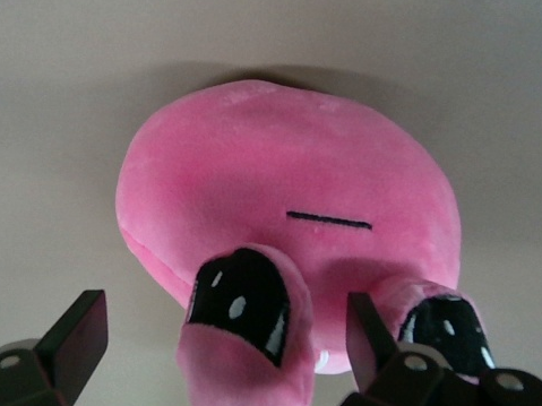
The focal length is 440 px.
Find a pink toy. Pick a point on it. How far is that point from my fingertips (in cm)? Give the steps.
Where the fingertips would meet: pixel (226, 319), depth ~ 16.4 cm
Pink toy: pixel (271, 199), depth ~ 18.2 cm
Forward = object depth - fingertip depth = 18.2 - 16.4 = 1.8 cm
Right of the fingertips ~ 1.8 cm
Down from the fingertips ~ -4.3 cm
Total distance = sqrt(forward**2 + right**2 + down**2) = sqrt(1.8**2 + 1.8**2 + (-4.3)**2) = 5.0 cm
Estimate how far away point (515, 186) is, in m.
0.320
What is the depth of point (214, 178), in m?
0.189
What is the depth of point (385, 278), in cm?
17.5
